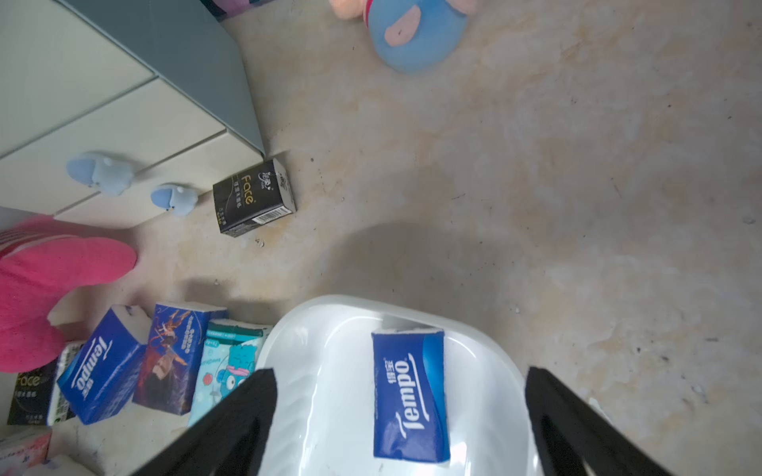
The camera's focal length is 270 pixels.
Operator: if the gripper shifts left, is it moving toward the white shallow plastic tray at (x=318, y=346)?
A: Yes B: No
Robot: A
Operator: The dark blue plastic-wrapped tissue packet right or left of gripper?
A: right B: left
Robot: A
